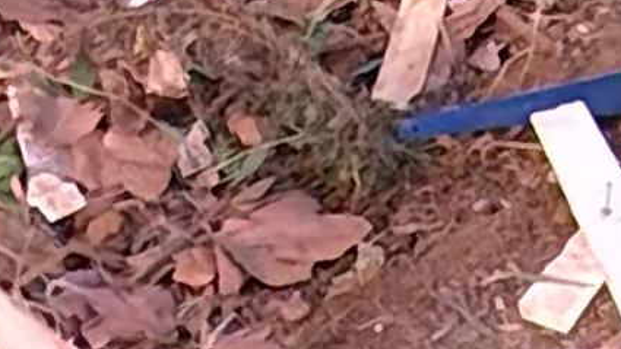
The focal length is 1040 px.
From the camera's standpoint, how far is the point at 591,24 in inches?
46.32

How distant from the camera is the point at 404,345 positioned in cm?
78.6

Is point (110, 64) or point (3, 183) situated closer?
point (3, 183)

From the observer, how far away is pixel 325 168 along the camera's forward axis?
1.122m

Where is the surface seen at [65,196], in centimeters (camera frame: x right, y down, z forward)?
(-24.4, 2.2, 104.9)

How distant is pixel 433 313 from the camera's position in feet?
2.647

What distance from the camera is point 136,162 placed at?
113.1 cm

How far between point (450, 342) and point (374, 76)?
508 millimetres

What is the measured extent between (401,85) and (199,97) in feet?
0.756

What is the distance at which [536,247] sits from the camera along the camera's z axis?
0.847 m

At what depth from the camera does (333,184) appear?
1.109 meters

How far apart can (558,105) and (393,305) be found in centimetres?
29.0

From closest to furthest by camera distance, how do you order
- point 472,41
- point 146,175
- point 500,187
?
1. point 500,187
2. point 146,175
3. point 472,41

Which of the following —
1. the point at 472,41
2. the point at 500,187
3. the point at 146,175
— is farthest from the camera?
the point at 472,41

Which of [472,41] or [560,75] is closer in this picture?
[560,75]

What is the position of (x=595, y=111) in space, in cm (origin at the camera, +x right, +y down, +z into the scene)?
(27.5, -6.1, 99.9)

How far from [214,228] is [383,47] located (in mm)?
344

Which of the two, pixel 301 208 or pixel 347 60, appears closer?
pixel 301 208

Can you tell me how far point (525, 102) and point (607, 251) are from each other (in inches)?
10.60

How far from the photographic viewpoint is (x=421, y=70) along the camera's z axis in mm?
1221

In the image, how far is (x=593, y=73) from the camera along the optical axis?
1.069 meters

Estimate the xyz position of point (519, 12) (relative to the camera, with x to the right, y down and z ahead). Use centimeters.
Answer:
(25.6, -19.8, 126.5)

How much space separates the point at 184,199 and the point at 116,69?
197mm
